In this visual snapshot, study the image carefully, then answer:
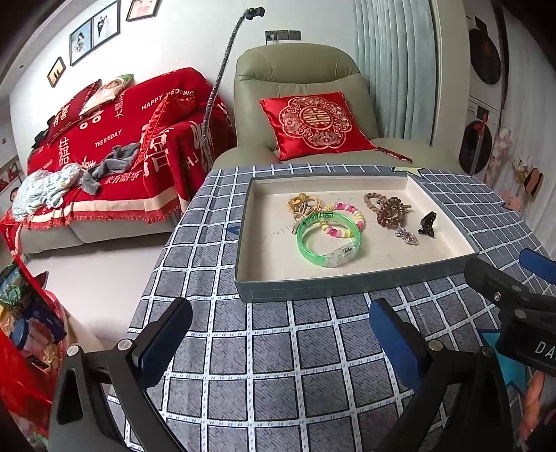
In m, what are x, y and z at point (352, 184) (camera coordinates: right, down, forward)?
(0.125, -0.091, 0.347)

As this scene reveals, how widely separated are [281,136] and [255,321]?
30.85 inches

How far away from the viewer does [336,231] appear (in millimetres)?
260

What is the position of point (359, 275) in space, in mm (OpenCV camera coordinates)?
(70, 33, 177)

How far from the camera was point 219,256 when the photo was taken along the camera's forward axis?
257 mm

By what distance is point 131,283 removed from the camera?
905mm

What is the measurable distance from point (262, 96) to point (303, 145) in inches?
16.04

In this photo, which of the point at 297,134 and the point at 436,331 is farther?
the point at 297,134

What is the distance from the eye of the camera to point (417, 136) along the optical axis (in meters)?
0.85

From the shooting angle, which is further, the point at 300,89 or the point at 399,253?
the point at 300,89

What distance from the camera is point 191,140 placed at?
30.16 inches

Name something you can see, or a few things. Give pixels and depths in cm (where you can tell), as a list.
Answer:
- tray [347, 288]: 19.2 cm
- green bangle [328, 239]

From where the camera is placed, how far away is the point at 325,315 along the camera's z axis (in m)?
0.19

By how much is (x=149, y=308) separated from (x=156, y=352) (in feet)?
0.55

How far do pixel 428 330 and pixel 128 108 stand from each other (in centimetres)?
177.8

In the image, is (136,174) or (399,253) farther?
(136,174)

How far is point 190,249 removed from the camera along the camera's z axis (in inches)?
10.52

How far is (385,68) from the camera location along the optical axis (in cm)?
84.2
